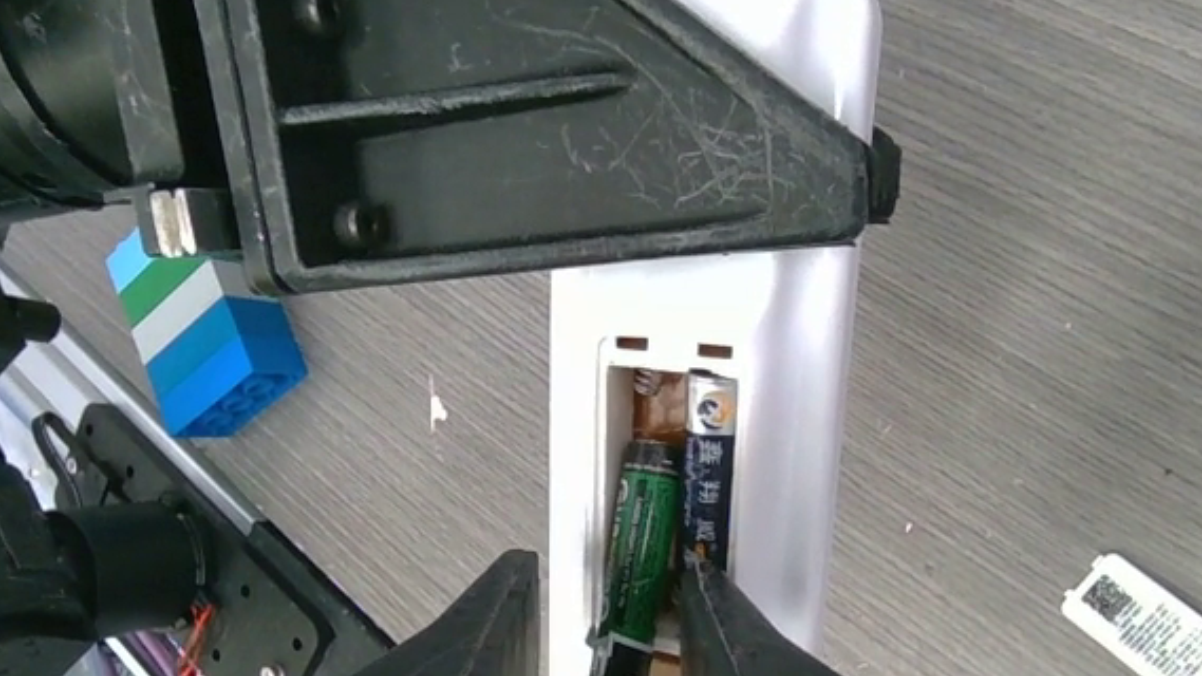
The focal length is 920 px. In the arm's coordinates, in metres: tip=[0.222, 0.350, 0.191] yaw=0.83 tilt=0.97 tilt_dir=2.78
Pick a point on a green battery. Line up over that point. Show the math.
Green battery: pixel (641, 533)
Where the gripper would land: (611, 574)
Offset right in the picture ≈ 0.006 m
Offset up in the picture ≈ 0.007 m
Picture right, in the arm's axes = (cos(yaw), sin(yaw)) = (cos(0.83), sin(0.83)) = (0.675, 0.738)
Picture up, in the arm's axes = (-sin(yaw), cos(yaw)) = (-0.738, 0.675)
Move = offset right · picture right + offset up · picture up = 0.006 · (0.675, 0.738) + 0.007 · (-0.738, 0.675) = (-0.001, 0.009) m
Goal = tip + move = (0.222, 0.350) + (-0.001, 0.009) = (0.221, 0.359) m
Length of the move = √((-0.001)² + 0.009²) = 0.009 m
Lined up before moving (within 0.02 m)? 0.009 < 0.02, so yes
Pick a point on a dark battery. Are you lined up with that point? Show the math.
Dark battery: pixel (710, 470)
Where the gripper would land: (611, 574)
Offset right in the picture ≈ 0.018 m
Offset up in the picture ≈ 0.018 m
Picture right, in the arm's axes = (cos(yaw), sin(yaw)) = (cos(0.83), sin(0.83)) = (0.675, 0.738)
Picture up, in the arm's axes = (-sin(yaw), cos(yaw)) = (-0.738, 0.675)
Move = offset right · picture right + offset up · picture up = 0.018 · (0.675, 0.738) + 0.018 · (-0.738, 0.675) = (-0.001, 0.025) m
Goal = tip + move = (0.222, 0.350) + (-0.001, 0.025) = (0.221, 0.375) m
Length of the move = √((-0.001)² + 0.025²) = 0.025 m
Lined up (within 0.02 m)? 0.025 ≥ 0.02, so no
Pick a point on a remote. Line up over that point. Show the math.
Remote: pixel (799, 364)
Where the gripper would land: (611, 574)
Offset right in the picture ≈ 0.033 m
Offset up in the picture ≈ 0.033 m
Picture right, in the arm's axes = (cos(yaw), sin(yaw)) = (cos(0.83), sin(0.83)) = (0.675, 0.738)
Picture up, in the arm's axes = (-sin(yaw), cos(yaw)) = (-0.738, 0.675)
Move = offset right · picture right + offset up · picture up = 0.033 · (0.675, 0.738) + 0.033 · (-0.738, 0.675) = (-0.002, 0.047) m
Goal = tip + move = (0.222, 0.350) + (-0.002, 0.047) = (0.220, 0.397) m
Length of the move = √((-0.002)² + 0.047²) = 0.047 m
Lined up before moving (within 0.02 m)? 0.047 ≥ 0.02, so no
